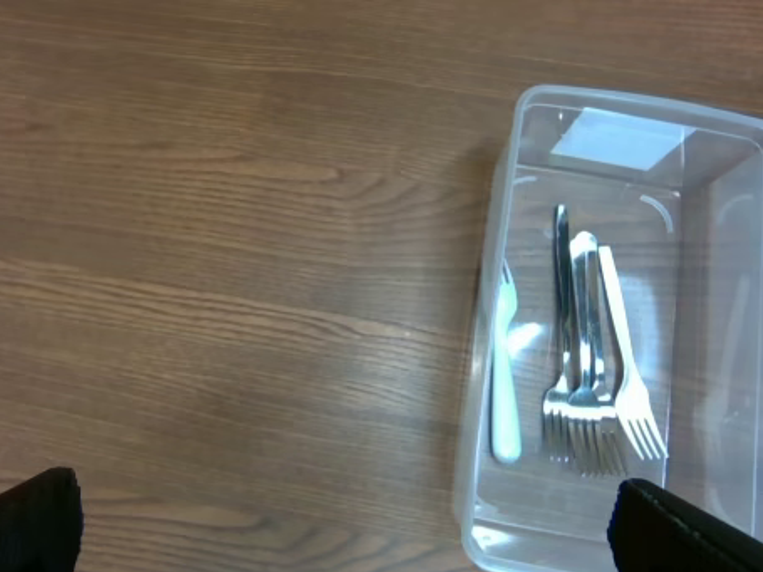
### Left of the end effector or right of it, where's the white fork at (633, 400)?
right

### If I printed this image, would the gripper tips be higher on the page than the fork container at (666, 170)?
no

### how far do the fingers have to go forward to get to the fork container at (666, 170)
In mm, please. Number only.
365

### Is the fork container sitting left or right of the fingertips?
right

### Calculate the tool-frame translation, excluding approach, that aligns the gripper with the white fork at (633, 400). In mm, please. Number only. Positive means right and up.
218, -178

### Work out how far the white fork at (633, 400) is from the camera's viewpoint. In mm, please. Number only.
417

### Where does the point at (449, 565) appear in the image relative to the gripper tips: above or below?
below

